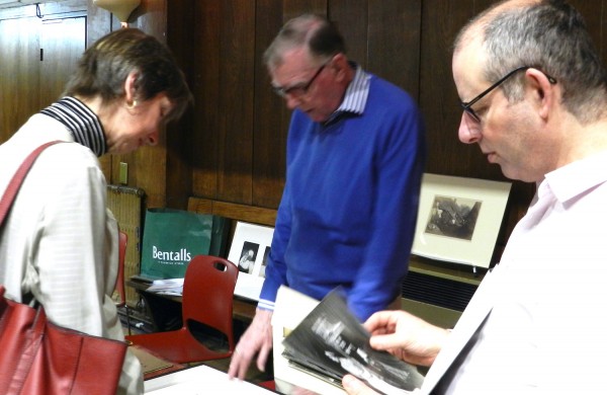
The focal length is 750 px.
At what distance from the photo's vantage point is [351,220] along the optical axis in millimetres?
2102

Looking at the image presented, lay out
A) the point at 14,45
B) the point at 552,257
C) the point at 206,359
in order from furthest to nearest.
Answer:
the point at 14,45 → the point at 206,359 → the point at 552,257

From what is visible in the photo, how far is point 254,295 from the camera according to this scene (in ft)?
15.3

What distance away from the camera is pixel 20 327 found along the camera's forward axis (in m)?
1.45

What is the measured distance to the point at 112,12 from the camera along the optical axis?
5371 millimetres

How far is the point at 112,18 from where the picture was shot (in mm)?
5672

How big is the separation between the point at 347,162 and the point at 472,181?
1854 millimetres

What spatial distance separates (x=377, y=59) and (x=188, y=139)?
175cm

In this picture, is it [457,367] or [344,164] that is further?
[344,164]

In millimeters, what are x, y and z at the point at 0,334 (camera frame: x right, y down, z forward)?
(-592, 268, 1461)

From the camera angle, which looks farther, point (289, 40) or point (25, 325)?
point (289, 40)

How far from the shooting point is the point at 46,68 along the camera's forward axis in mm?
6551

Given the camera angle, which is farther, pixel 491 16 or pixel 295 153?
pixel 295 153

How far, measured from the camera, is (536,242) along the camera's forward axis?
1118 mm

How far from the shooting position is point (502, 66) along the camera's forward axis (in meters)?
1.18

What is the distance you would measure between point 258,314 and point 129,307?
11.7 ft

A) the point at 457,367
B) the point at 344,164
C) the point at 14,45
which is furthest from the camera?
the point at 14,45

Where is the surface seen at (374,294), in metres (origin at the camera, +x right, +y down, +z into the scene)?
(0.19, 0.26, 2.03)

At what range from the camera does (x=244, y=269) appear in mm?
4887

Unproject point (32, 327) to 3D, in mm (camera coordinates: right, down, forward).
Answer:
(-530, 255, 1465)

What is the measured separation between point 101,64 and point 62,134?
21cm

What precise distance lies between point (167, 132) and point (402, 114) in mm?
3502

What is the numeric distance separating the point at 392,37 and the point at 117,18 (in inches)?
92.2
